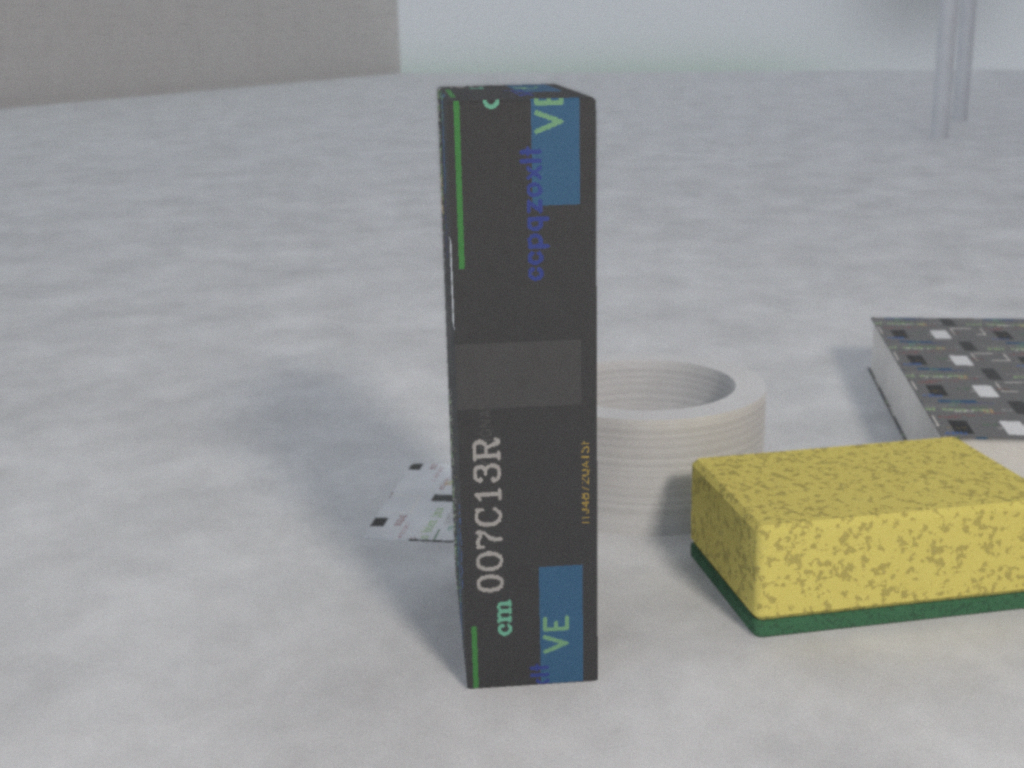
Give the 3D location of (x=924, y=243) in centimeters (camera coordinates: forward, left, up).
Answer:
(109.4, -36.6, 12.5)

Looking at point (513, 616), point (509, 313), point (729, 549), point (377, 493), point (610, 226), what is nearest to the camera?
point (509, 313)

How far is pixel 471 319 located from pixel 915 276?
697 millimetres

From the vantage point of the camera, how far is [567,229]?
1.110ft

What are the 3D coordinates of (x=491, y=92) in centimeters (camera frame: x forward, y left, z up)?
(36.4, 0.6, 8.6)

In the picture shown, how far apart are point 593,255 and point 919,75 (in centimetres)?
419.6

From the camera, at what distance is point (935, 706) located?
0.36 m

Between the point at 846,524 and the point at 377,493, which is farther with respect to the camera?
the point at 377,493

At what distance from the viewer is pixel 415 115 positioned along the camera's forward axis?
111.39 inches

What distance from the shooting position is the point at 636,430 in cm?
47.3

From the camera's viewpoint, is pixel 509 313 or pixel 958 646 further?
pixel 958 646

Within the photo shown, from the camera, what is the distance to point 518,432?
353 mm

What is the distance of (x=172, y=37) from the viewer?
4.08 metres

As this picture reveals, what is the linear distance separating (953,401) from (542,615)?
0.26m

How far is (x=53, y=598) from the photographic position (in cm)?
44.3

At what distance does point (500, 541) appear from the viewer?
36.2 cm

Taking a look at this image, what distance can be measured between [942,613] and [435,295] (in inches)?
22.52
